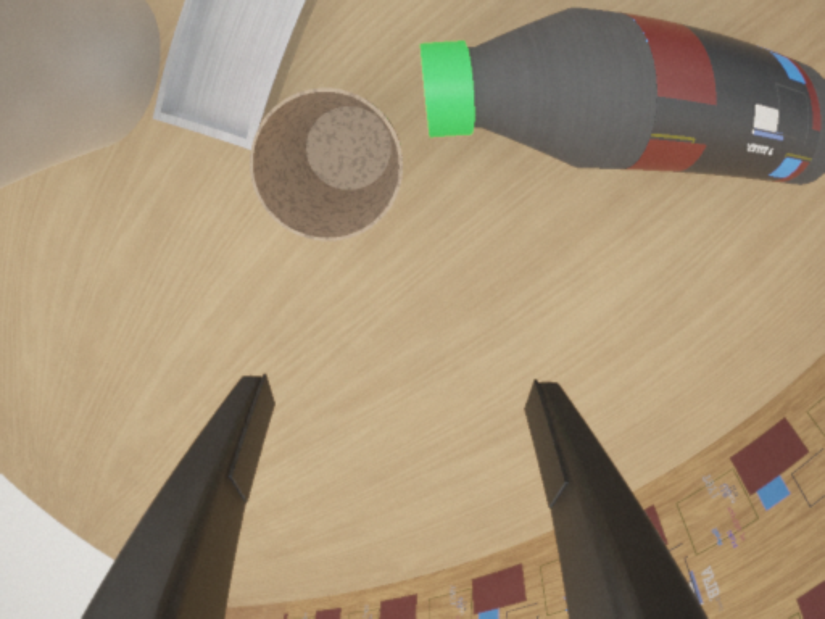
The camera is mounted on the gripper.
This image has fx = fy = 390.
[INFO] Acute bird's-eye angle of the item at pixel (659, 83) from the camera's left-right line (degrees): 6 degrees
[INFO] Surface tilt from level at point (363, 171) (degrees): 0 degrees
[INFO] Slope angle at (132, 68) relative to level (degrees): 90 degrees
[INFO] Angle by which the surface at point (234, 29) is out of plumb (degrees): 90 degrees
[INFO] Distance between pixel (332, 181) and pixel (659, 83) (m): 0.118 m
